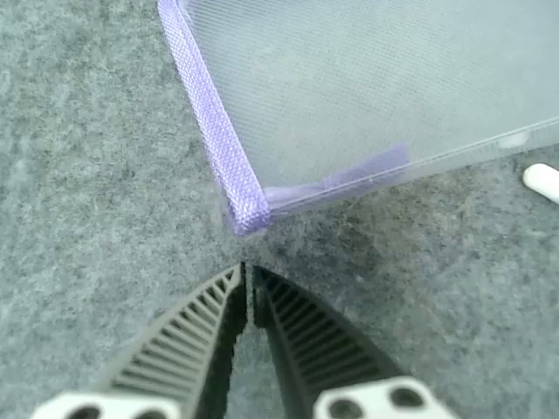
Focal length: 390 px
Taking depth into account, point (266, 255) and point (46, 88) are 11.7 centimeters apart.
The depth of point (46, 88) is 16.8 centimeters.
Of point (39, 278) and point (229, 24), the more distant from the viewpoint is point (229, 24).
